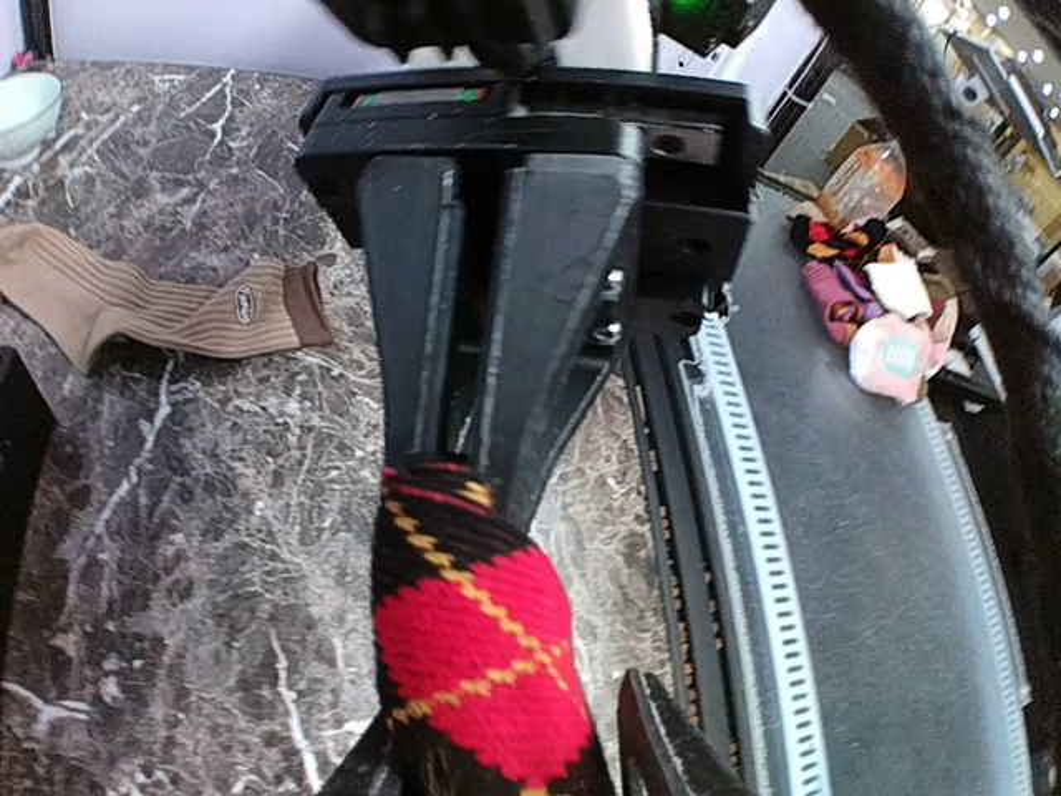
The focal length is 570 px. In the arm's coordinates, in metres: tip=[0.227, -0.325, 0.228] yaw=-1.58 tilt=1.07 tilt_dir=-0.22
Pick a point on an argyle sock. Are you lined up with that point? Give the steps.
Argyle sock: at (484, 708)
Where the gripper would land if lowered straight down: (530, 702)
Error right in the picture ≈ -0.015 m
Error up in the picture ≈ -0.003 m
Picture right, in the arm's axes = (cos(yaw), sin(yaw)) = (cos(-1.58), sin(-1.58)) = (-0.009, -1.000)
Picture up, in the arm's axes = (-sin(yaw), cos(yaw)) = (1.000, -0.009)
Move = error right × picture right + error up × picture up = -0.015 × (-0.009, -1.000) + (-0.003) × (1.000, -0.009) = (-0.003, 0.015) m
New position = tip + move = (0.227, -0.325) + (-0.003, 0.015) = (0.224, -0.310) m
Distance to move = √((-0.003)² + 0.015²) = 0.015 m
Lined up (within 0.02 m)? 0.015 < 0.02, so yes
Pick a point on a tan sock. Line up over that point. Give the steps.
Tan sock: at (87, 299)
Where the gripper would land if lowered straight down: (530, 702)
Error right in the picture ≈ -0.245 m
Error up in the picture ≈ 0.231 m
Picture right, in the arm's axes = (cos(yaw), sin(yaw)) = (cos(-1.58), sin(-1.58)) = (-0.009, -1.000)
Picture up, in the arm's axes = (-sin(yaw), cos(yaw)) = (1.000, -0.009)
Move = error right × picture right + error up × picture up = -0.245 × (-0.009, -1.000) + 0.231 × (1.000, -0.009) = (0.233, 0.243) m
New position = tip + move = (0.227, -0.325) + (0.233, 0.243) = (0.460, -0.082) m
Distance to move = √(0.233² + 0.243²) = 0.337 m
Already lined up (within 0.02 m)? 0.337 ≥ 0.02, so no
